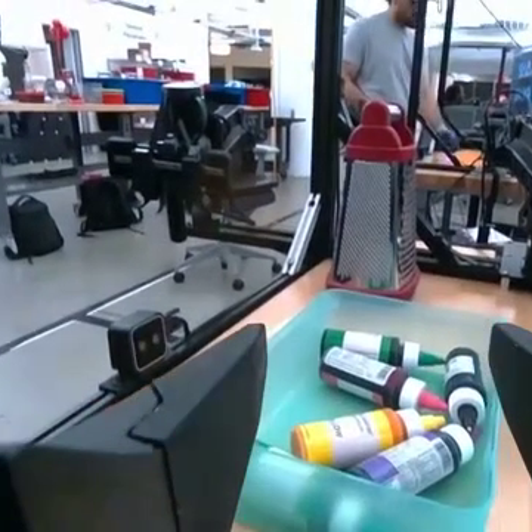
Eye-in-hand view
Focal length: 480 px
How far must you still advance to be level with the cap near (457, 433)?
Roughly 0.177 meters
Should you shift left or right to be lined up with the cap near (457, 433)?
Right
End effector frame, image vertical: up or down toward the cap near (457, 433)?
Down
